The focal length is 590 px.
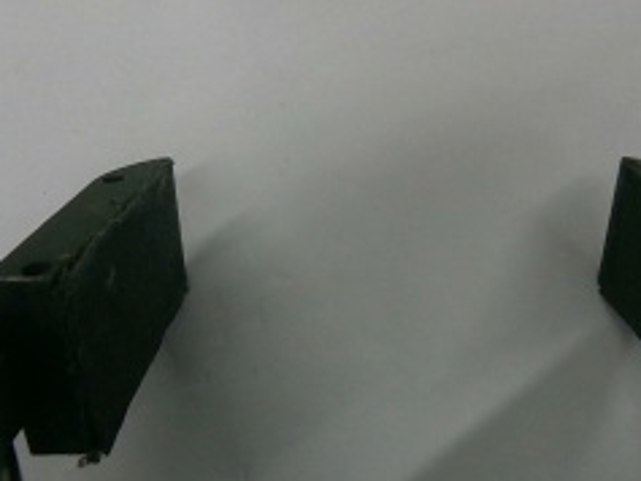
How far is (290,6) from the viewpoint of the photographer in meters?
0.127

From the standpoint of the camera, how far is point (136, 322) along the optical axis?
82mm

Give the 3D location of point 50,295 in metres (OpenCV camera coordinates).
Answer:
(-0.029, 0.006, 0.064)

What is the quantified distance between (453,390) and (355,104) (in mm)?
58

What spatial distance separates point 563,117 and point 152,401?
0.093m

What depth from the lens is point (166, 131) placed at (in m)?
0.117

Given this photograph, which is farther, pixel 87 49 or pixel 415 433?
pixel 87 49

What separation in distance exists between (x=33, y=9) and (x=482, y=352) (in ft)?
0.386

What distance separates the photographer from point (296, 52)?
123 mm

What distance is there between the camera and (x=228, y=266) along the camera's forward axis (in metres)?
0.105

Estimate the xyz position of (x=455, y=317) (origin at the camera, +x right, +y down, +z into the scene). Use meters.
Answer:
(0.024, 0.013, 0.101)

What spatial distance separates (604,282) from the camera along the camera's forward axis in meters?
0.100

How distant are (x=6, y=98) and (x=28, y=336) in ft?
0.246

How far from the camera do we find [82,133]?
0.385 feet

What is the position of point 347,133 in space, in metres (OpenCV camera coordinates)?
(0.006, -0.021, 0.115)

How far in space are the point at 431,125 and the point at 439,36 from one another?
2.3cm

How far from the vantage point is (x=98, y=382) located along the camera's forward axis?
0.236 feet

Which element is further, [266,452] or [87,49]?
[87,49]

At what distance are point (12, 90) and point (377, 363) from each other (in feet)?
0.301

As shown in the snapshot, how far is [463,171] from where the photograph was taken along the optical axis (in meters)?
0.111
